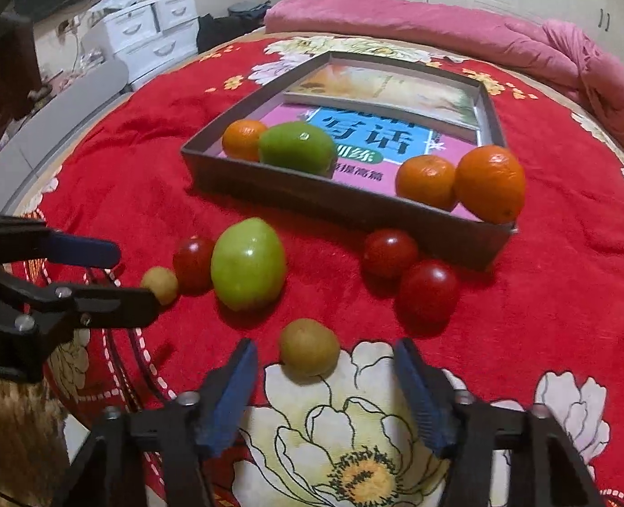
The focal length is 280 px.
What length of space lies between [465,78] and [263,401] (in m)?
0.419

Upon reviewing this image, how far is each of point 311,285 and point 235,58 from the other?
0.492m

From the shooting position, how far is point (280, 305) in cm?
14.3

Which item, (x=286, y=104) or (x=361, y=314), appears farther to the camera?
(x=286, y=104)

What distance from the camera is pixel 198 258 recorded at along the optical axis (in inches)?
5.78

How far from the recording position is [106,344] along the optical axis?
133 millimetres

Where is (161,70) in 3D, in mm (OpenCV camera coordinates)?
(-778, -943, 1036)

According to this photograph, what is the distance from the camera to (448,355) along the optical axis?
0.375ft

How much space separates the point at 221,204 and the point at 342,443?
163 mm

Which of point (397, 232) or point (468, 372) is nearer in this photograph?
point (468, 372)

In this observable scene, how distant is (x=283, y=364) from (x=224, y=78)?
1.311ft

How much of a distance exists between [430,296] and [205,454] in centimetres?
11.1

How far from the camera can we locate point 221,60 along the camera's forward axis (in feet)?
1.398

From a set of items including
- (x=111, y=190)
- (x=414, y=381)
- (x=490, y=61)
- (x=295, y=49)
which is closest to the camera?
(x=414, y=381)

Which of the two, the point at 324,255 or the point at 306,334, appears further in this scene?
the point at 324,255

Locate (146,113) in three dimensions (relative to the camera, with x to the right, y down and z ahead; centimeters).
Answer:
(-23.9, -20.3, 30.9)

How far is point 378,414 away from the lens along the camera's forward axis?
0.338 ft

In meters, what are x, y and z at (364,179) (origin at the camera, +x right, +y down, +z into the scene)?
(0.036, -0.052, 0.186)

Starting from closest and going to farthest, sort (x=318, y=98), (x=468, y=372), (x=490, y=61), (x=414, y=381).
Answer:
(x=414, y=381) → (x=468, y=372) → (x=318, y=98) → (x=490, y=61)

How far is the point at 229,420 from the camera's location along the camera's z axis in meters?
0.076

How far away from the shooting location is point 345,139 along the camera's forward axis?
21.9 centimetres

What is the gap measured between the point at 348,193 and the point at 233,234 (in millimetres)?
63

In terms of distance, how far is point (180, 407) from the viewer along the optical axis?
0.068 meters
